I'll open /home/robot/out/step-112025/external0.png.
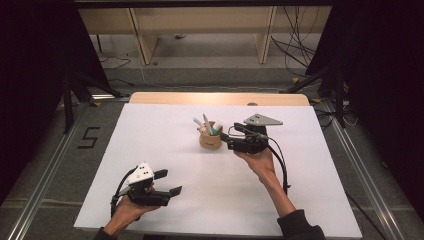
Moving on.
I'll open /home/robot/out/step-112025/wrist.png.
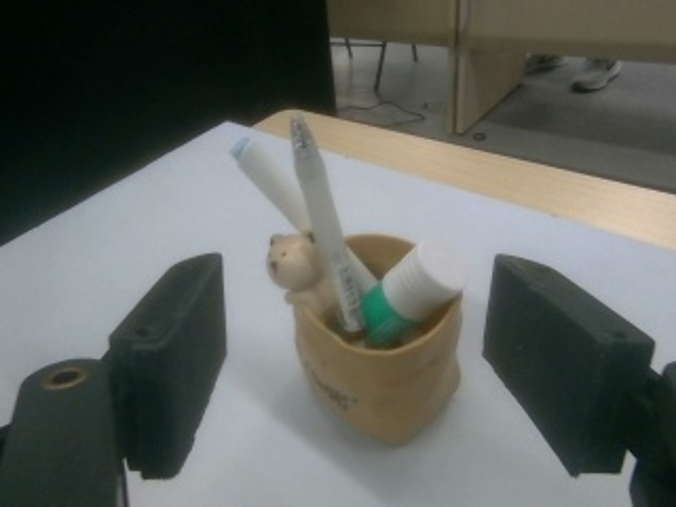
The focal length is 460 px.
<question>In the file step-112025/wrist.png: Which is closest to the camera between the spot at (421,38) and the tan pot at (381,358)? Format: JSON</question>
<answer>{"answer": "tan pot at (381,358)"}</answer>
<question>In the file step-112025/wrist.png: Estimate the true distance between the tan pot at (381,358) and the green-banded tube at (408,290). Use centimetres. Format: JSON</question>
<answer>{"answer_cm": 3}</answer>
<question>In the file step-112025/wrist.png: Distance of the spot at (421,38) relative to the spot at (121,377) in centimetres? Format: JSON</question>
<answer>{"answer_cm": 181}</answer>
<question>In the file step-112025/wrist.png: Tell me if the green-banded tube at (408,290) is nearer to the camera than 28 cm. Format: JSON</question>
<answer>{"answer": true}</answer>
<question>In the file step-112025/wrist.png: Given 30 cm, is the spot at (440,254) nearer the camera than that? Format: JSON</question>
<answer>{"answer": true}</answer>
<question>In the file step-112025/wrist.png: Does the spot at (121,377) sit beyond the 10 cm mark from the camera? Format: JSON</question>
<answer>{"answer": false}</answer>
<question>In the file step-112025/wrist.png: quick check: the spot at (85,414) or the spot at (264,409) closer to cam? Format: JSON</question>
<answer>{"answer": "spot at (85,414)"}</answer>
